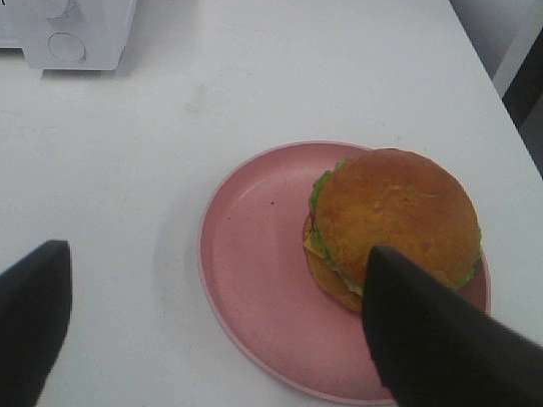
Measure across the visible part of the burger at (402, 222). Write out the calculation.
True span ≈ 11.0 cm
Edge pixels: (303, 244), (473, 207)
Apparent span = √((473 - 303)² + (244 - 207)²) = 174 px
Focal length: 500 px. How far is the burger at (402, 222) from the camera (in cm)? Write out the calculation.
Depth = focal length × true span / apparent span = 500 × 11.0 / 174 = 31.6 cm
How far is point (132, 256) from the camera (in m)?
0.392
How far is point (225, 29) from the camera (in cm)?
59.4
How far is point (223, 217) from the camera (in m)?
0.404
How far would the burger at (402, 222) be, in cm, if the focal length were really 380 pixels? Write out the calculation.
Depth = focal length × true span / apparent span = 380 × 11.0 / 174 = 24.0 cm
